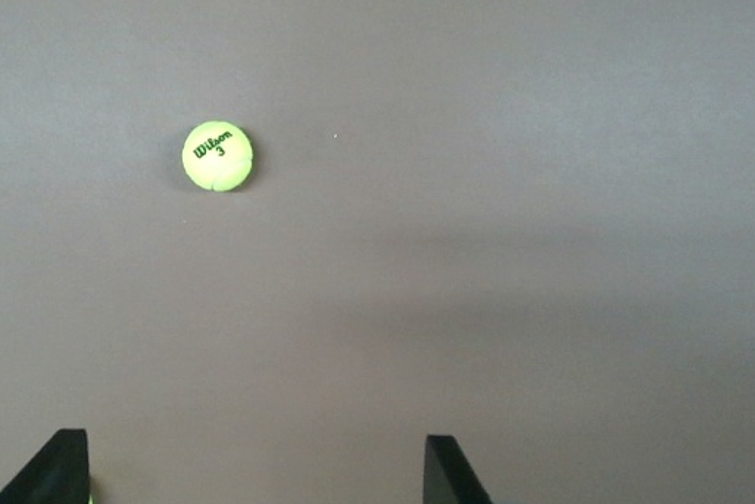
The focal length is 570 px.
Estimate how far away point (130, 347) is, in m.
0.63
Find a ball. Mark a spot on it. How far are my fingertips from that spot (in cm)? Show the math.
Where the fingertips would meet: pixel (257, 466), depth ≈ 16.4 cm
Ball: pixel (218, 149), depth ≈ 54.1 cm
Ahead = object depth - fingertip depth = 54.1 - 16.4 = 37.7 cm
Right of the fingertips ≈ -6.0 cm
Down from the fingertips ≈ -15.8 cm
Straight-line distance = √(ahead² + right² + down²) = √(37.7² + (-6.0)² + (-15.8)²) = 41.3 cm
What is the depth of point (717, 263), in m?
0.63
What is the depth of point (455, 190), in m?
0.61
